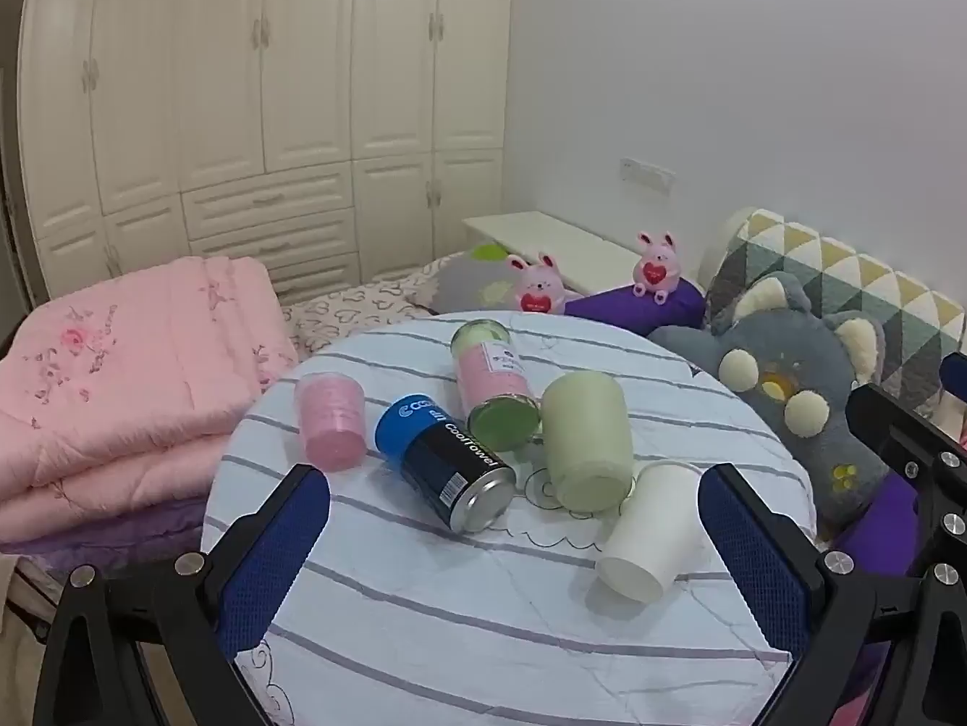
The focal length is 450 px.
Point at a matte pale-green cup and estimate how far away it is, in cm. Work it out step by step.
Location: (583, 406)
Endpoints: (544, 446), (631, 436)
Span in pixels = √((631 - 544)² + (446 - 436)²) = 88 px
True span ≈ 7.1 cm
Depth = focal length · true span / span in pixels = 450 · 7.1 / 88 = 36.3 cm
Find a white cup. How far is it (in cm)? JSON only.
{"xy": [659, 534], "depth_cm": 26.3}
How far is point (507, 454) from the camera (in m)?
0.401
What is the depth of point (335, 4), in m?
1.392
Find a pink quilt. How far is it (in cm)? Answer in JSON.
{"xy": [140, 397], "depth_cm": 63.4}
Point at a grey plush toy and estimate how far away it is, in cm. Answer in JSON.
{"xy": [792, 364], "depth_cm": 78.4}
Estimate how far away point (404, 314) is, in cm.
150.9
